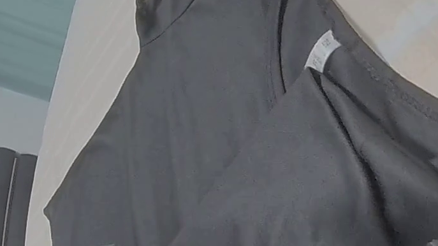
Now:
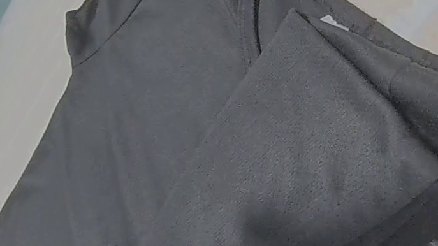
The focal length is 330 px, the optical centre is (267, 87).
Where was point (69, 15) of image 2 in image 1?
[139, 0]
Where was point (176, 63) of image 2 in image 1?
[220, 54]
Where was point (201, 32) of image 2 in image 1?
[240, 30]
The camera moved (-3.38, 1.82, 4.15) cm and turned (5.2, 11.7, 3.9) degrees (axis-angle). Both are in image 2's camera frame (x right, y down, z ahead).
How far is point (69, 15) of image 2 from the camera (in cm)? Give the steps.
In image 1: (139, 0)
Lens distortion: too large to triangulate
Estimated depth ~ 34.7 cm
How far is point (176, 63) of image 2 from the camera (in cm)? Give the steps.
In image 1: (220, 54)
Lens distortion: small
With the camera's turn undone = (220, 54) rotated by (-5.2, -11.7, -3.9) degrees = (147, 89)
Shift in x = 147 - 176 = -29 px
Pixels from centre = 147 - 267 = -120 px
Depth = (focal length * move right - pixels from centre * move ahead) / shift = (330 * (-3.38) - (-120) * 4.15) / (-29) = (-1115.4 - (-498)) / (-29) = -617.4 / (-29) = 21.3 cm
